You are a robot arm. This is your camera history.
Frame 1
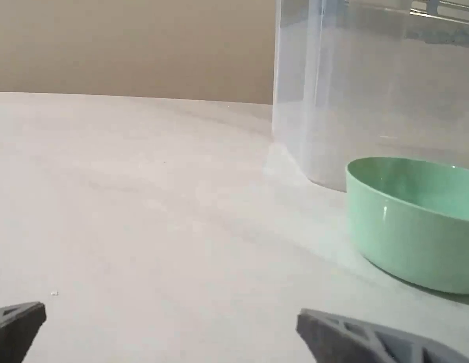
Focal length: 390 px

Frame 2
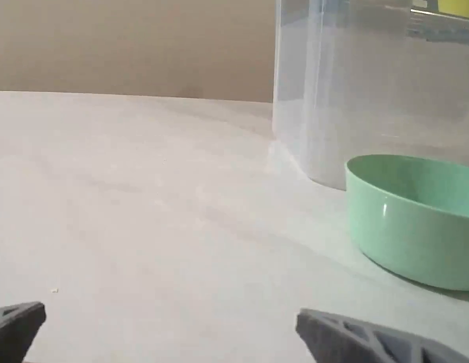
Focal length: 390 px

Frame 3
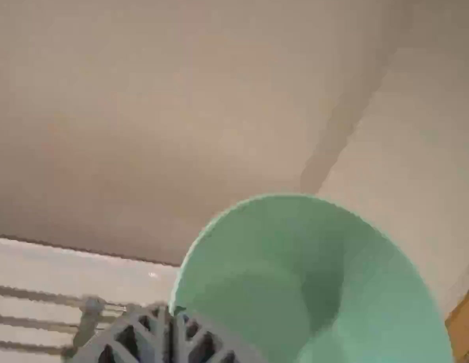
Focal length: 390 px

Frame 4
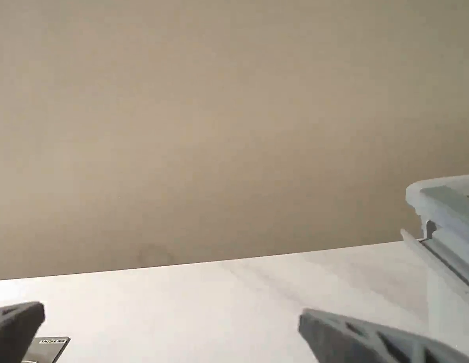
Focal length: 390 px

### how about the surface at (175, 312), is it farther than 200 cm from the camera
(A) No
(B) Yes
A

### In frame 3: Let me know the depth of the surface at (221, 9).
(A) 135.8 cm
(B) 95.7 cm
B

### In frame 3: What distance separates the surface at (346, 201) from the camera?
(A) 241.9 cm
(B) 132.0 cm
B

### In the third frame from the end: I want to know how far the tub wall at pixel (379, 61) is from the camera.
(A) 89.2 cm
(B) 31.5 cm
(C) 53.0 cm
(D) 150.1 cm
B

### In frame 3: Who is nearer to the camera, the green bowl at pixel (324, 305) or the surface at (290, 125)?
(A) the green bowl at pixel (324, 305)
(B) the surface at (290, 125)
A

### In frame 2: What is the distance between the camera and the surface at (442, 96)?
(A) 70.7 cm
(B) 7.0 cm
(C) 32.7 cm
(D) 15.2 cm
C

